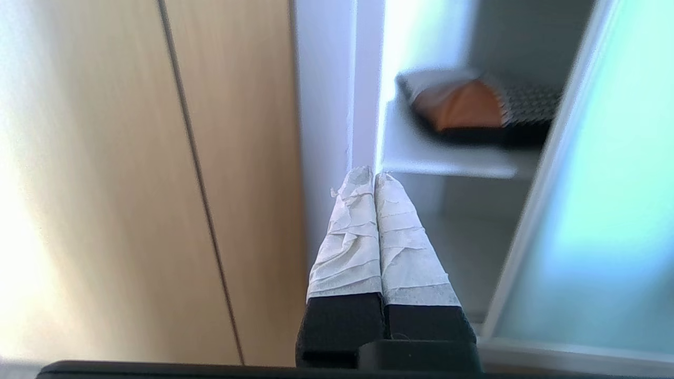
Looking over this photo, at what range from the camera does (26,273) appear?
620 millimetres

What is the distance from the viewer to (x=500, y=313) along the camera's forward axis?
35.00 inches

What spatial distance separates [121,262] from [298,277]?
302mm

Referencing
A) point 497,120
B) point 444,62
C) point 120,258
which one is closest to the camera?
point 120,258

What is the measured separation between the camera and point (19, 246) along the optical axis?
0.581 meters

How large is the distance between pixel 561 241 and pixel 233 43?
75.2 cm

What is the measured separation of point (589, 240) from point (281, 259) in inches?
25.82

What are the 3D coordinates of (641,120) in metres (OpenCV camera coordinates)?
(0.519, -0.133, 0.590)

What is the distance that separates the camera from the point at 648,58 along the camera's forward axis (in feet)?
1.765

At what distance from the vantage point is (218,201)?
49.8 centimetres

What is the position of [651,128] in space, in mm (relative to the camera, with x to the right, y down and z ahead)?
(542, -120, 596)

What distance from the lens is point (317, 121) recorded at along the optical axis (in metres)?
0.598

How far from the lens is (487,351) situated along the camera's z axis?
0.932 metres

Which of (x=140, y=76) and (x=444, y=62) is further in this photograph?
(x=444, y=62)

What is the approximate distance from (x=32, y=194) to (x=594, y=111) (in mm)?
922

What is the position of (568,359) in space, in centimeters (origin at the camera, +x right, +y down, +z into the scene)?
(62.7, 44.5, 94.1)

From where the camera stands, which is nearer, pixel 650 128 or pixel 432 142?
pixel 650 128

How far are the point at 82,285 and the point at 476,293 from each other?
0.967 metres

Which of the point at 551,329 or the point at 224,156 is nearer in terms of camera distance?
the point at 224,156

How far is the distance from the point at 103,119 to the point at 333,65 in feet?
1.086

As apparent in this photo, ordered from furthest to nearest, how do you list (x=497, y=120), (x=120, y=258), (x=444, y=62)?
1. (x=444, y=62)
2. (x=497, y=120)
3. (x=120, y=258)

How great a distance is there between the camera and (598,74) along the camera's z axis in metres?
0.559

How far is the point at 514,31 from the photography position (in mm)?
1019
